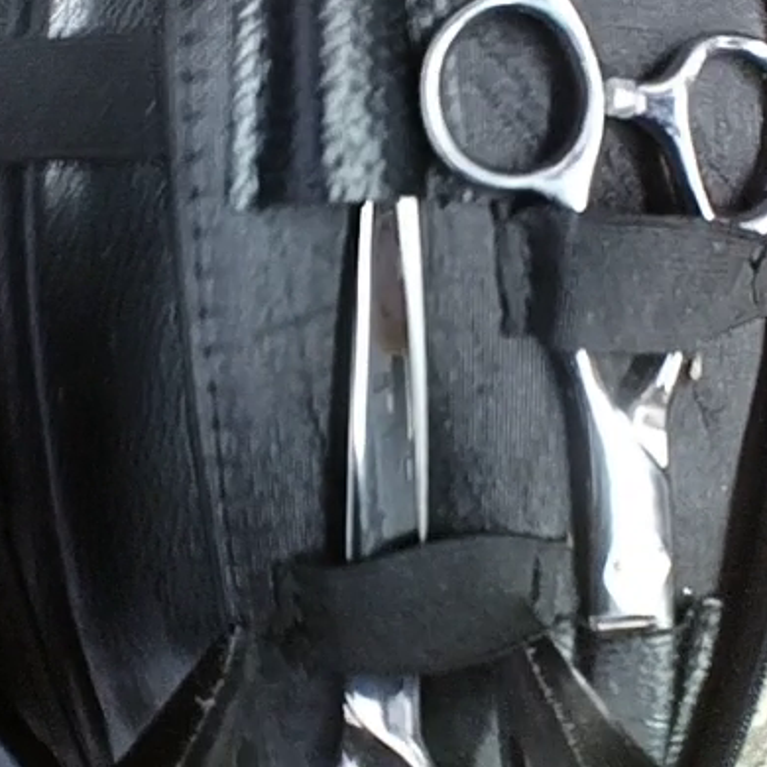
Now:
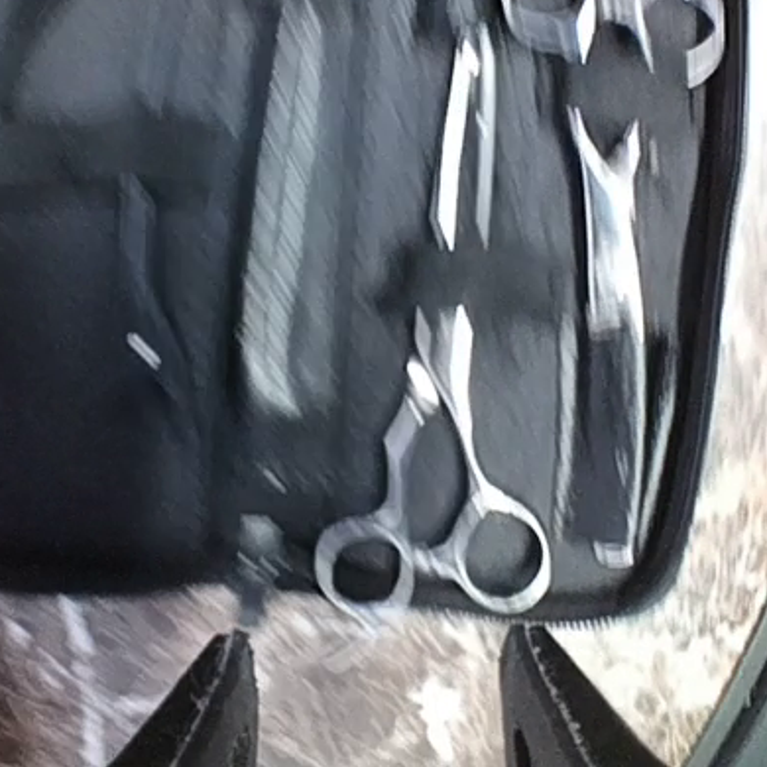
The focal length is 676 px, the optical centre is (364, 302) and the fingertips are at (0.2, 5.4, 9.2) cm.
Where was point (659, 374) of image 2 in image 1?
[691, 645]
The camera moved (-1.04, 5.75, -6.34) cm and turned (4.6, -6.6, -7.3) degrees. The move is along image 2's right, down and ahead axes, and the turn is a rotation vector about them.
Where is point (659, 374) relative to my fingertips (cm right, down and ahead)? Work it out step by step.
Same point in image 1: (691, 645)
Lens distortion: too large to triangulate
Estimated depth ≈ 14.6 cm
Right of the camera ≈ 6.8 cm
Down from the camera ≈ 1.7 cm
From the fingertips = (right, down, depth) − fingertips = (6.8, 1.7, 14.6) − (0.2, 5.4, 9.2) = (6.6, -3.7, 5.4) cm
Would the fingertips close on that exact spot? no
